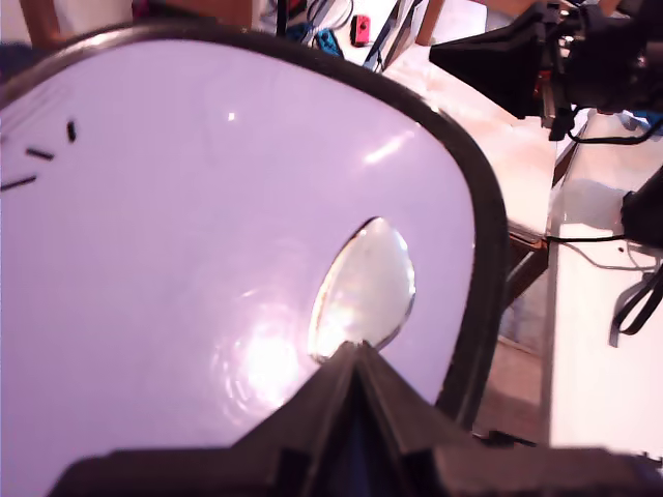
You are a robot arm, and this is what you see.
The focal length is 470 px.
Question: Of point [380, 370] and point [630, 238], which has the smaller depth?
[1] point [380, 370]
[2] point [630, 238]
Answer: [1] point [380, 370]

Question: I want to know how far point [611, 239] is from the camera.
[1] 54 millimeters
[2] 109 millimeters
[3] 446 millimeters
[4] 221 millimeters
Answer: [3] 446 millimeters

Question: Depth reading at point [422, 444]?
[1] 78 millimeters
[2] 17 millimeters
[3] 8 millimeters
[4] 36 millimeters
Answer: [1] 78 millimeters

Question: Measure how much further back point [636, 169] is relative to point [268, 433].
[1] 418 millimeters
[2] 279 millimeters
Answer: [1] 418 millimeters

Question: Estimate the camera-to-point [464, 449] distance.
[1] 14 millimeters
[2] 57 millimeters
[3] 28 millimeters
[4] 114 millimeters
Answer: [2] 57 millimeters

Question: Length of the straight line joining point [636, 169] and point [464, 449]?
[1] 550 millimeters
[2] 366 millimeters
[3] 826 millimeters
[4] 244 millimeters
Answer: [1] 550 millimeters

